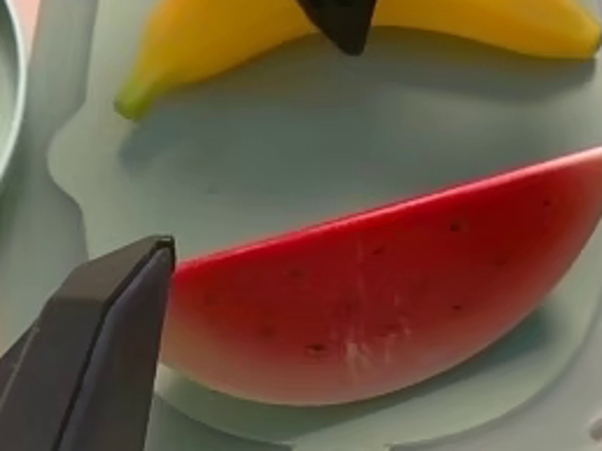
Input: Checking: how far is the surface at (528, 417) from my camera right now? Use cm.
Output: Approximately 25 cm
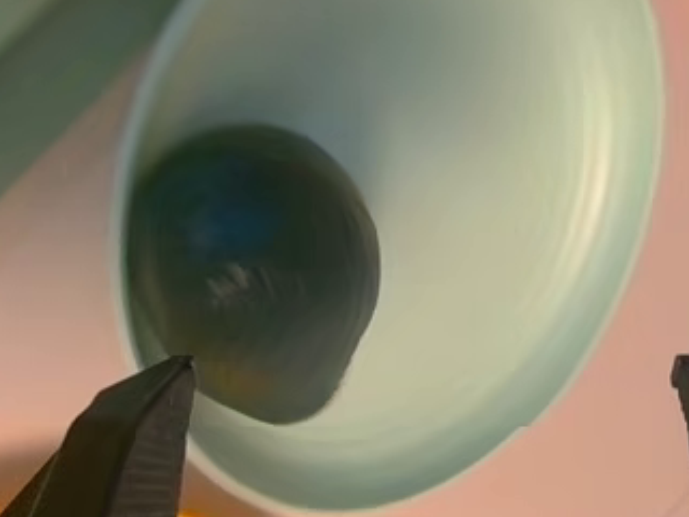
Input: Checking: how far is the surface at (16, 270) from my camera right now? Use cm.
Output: Approximately 20 cm
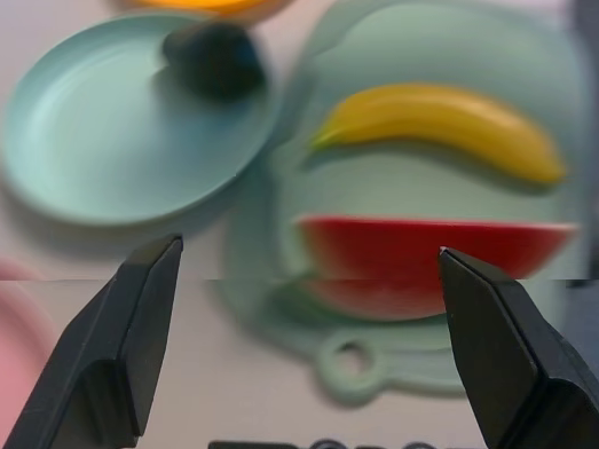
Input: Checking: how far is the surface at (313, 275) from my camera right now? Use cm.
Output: Approximately 22 cm
